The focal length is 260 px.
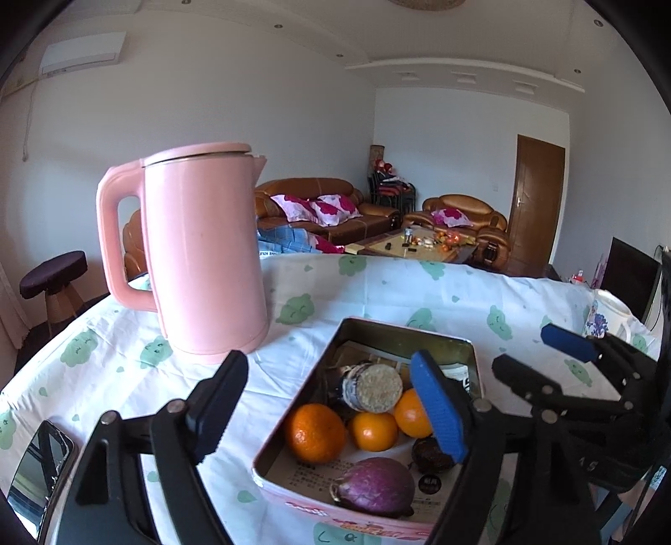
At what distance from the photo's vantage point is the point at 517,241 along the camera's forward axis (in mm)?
3327

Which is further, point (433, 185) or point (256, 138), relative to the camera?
point (433, 185)

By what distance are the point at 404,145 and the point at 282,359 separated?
15.277ft

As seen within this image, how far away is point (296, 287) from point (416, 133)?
4539mm

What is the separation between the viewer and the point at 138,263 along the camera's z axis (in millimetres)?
1545

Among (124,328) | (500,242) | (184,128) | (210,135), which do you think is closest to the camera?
(124,328)

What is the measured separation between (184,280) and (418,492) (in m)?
0.28

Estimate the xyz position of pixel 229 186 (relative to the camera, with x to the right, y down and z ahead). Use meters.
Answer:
(-0.095, -0.096, 0.219)

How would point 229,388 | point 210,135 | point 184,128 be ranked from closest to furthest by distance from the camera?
point 229,388, point 184,128, point 210,135

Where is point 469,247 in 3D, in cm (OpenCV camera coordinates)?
(126.8, -35.4, 204.0)

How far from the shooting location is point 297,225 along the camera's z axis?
2144mm

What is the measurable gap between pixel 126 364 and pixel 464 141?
4.67 m

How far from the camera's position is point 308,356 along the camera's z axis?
0.29 m

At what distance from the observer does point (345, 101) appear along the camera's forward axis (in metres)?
3.29

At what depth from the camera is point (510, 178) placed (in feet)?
10.09

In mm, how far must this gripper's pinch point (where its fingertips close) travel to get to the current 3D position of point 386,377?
69

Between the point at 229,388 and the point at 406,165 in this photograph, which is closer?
the point at 229,388

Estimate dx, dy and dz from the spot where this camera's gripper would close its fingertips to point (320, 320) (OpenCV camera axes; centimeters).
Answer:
(-1.0, 1.2, 22.0)

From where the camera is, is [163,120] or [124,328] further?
[163,120]

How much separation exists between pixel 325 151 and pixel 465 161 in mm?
2297

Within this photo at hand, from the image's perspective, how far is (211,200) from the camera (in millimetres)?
212

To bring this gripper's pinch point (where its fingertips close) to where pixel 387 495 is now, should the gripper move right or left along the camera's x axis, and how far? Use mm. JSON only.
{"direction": "right", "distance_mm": 33}

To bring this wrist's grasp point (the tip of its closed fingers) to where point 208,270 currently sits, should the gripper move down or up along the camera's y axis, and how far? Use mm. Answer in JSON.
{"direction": "up", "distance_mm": 51}

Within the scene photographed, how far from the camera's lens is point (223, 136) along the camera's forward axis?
2.11 m

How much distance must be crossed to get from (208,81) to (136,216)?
5.547 feet

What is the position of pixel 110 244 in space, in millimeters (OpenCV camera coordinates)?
(-230, -45, 195)

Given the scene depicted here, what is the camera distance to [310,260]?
1.337ft
